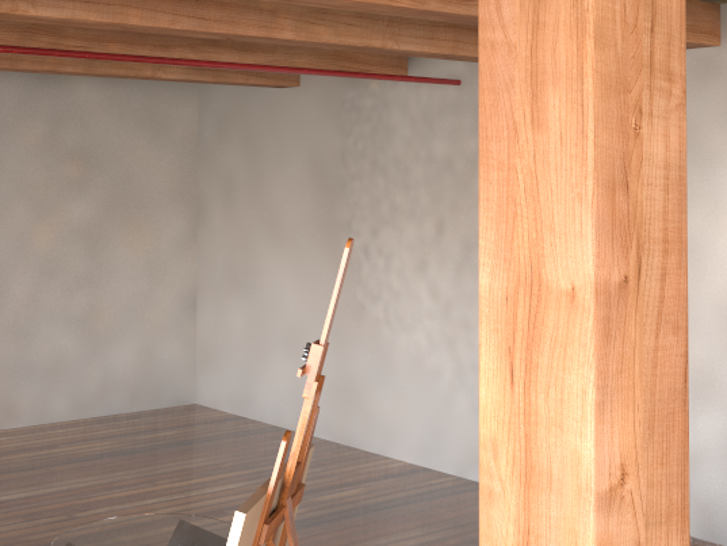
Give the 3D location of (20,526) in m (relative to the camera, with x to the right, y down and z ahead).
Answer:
(-2.25, 1.65, 8.09)

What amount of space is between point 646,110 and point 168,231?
10.1 m

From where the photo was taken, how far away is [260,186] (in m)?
11.4

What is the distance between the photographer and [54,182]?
11208 millimetres

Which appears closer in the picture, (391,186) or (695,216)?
(695,216)

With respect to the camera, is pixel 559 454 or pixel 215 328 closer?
pixel 559 454

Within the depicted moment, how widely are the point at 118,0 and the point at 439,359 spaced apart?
14.2 ft

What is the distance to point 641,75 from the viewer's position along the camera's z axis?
225cm

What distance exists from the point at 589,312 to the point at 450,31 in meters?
6.00

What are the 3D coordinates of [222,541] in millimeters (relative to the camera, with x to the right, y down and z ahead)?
(-533, 1003, 4669)

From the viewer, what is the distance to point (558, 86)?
2221 millimetres

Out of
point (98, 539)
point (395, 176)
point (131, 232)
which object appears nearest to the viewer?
point (98, 539)

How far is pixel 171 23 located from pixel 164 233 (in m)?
5.59

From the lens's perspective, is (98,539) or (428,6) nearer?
(98,539)

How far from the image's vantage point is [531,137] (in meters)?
2.28

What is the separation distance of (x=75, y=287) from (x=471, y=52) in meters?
5.09

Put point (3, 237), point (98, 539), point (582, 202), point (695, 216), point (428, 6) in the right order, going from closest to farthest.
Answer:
1. point (582, 202)
2. point (98, 539)
3. point (428, 6)
4. point (695, 216)
5. point (3, 237)

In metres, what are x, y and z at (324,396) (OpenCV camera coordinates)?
(-0.35, 1.07, 10.75)

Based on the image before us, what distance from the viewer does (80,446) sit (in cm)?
1043

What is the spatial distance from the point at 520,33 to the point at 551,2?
94mm

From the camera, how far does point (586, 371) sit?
221cm

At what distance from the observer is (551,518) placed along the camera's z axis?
7.54 ft

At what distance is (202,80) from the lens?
33.3 feet
